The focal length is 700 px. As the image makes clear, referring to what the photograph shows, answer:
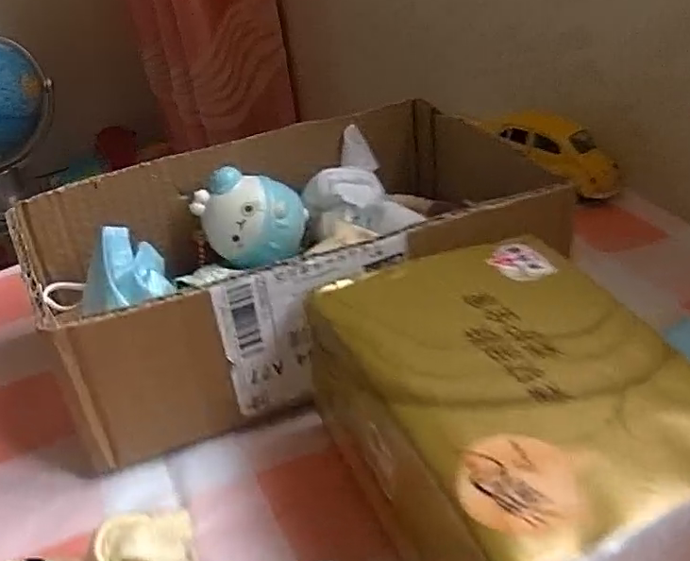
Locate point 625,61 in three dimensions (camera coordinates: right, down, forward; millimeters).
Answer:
(185, -144, 414)

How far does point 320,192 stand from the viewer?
1.143 feet

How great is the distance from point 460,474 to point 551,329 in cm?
6.6

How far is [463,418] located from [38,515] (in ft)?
0.544

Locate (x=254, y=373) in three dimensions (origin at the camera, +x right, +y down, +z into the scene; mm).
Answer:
(-33, 34, 253)

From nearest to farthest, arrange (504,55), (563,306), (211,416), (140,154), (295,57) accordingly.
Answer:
(563,306), (211,416), (504,55), (295,57), (140,154)

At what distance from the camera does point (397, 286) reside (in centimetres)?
23.4

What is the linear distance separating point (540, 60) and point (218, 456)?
0.380 meters

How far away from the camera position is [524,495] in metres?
0.156

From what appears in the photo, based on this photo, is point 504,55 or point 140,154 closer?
point 504,55

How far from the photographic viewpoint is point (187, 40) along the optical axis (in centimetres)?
79.3

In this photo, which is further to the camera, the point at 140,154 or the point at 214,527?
the point at 140,154

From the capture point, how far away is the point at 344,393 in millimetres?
224

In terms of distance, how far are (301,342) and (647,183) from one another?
29.2 centimetres

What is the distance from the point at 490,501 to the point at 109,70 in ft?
3.821

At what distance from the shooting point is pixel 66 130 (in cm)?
115.2

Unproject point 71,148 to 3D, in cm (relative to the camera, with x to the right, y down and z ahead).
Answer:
(-47.1, -24.6, 117.0)

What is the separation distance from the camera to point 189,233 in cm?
35.9

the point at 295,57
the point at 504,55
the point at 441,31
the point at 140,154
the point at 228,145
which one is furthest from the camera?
the point at 140,154

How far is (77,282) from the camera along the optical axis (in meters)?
0.324

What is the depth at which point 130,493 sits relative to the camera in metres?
0.242

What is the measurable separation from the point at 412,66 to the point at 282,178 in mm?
326

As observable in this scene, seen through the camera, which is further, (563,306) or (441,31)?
(441,31)
